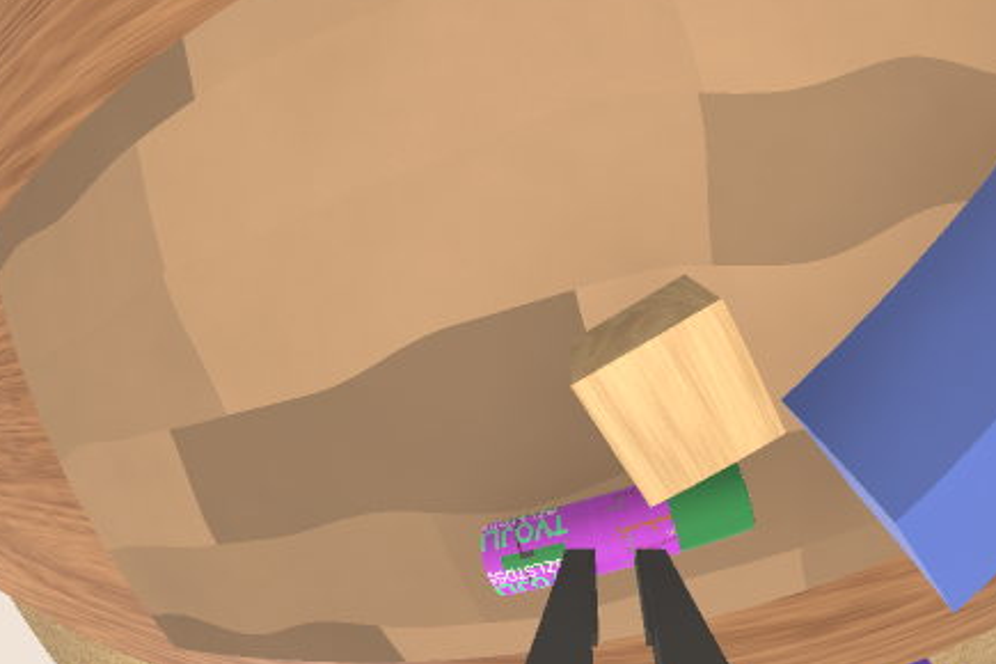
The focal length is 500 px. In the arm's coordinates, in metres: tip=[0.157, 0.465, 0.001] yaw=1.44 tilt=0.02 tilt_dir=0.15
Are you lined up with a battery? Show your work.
Battery: pixel (614, 530)
Where the gripper would land: (612, 526)
Gap right in the picture ≈ 0.001 m
Gap up in the picture ≈ 0.000 m
Picture right, in the arm's axes = (cos(yaw), sin(yaw)) = (cos(1.44), sin(1.44)) = (0.130, 0.991)
Picture up, in the arm's axes = (-sin(yaw), cos(yaw)) = (-0.991, 0.130)
Move = gap right × picture right + gap up × picture up = 0.001 × (0.130, 0.991) + 0.000 × (-0.991, 0.130) = (0.000, 0.001) m
Goal = tip + move = (0.157, 0.465) + (0.000, 0.001) = (0.157, 0.466) m
Length of the move = √(0.000² + 0.001²) = 0.001 m
Lined up (within 0.02 m)? 0.001 < 0.02, so yes
